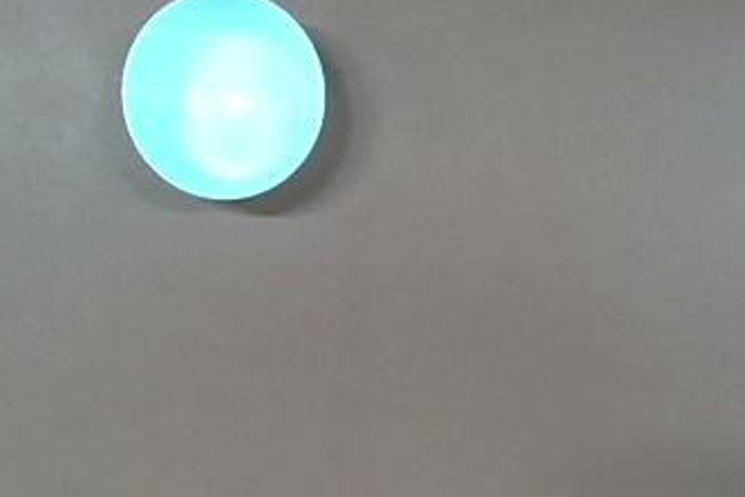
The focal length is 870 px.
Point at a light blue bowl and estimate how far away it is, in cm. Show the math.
Position in the image: (224, 83)
Edges: (149, 20), (296, 167)
Size in pixels = √((296 - 149)² + (167 - 20)²) = 208 px
Real size ≈ 12.0 cm
Depth = focal length · real size / size in pixels = 870 · 12.0 / 208 = 50.2 cm
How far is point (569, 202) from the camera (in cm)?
55.0
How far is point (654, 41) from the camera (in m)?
0.534
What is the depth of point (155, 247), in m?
0.561
